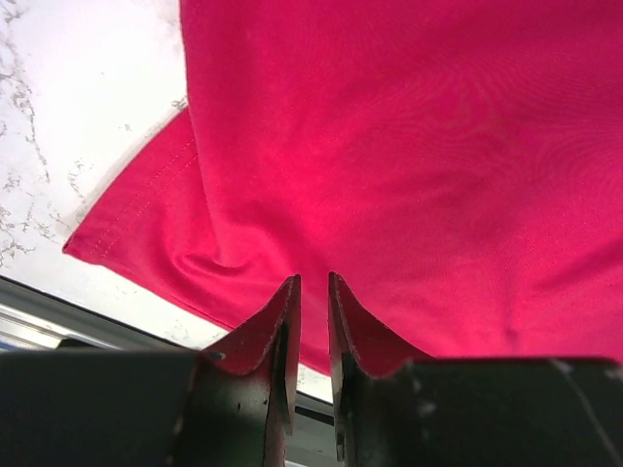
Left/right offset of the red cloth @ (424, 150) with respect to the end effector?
53 mm right.
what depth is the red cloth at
180 mm.
